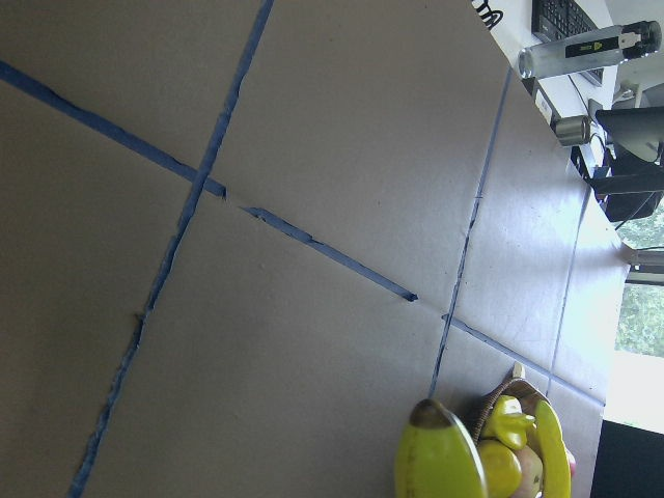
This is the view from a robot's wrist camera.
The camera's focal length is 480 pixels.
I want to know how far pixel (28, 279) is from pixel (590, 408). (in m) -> Approximately 1.155 m.
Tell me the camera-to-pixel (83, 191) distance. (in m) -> Approximately 0.306 m.
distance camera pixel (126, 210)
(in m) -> Approximately 0.325 m.
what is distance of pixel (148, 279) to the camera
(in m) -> Approximately 0.338 m.
